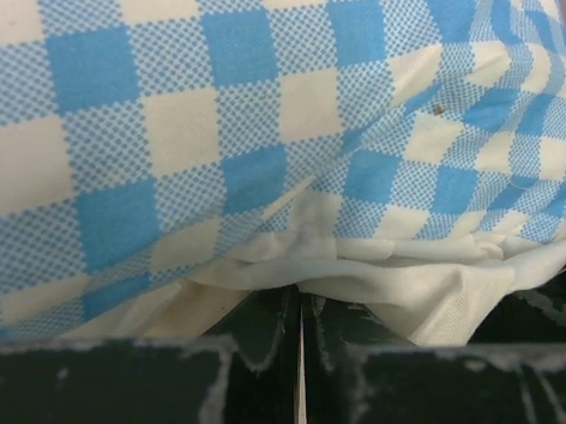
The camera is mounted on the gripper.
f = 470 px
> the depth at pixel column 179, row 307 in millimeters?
About 99 millimetres
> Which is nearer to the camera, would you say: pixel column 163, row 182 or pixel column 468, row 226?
Pixel column 163, row 182
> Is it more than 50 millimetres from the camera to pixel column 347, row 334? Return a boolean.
True
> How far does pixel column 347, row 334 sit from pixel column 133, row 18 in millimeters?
About 58 millimetres
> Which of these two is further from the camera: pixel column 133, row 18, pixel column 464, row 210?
Pixel column 464, row 210
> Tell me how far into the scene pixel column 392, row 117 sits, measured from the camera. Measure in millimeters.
About 82 millimetres
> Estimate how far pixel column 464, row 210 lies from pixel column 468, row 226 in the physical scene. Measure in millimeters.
About 5 millimetres
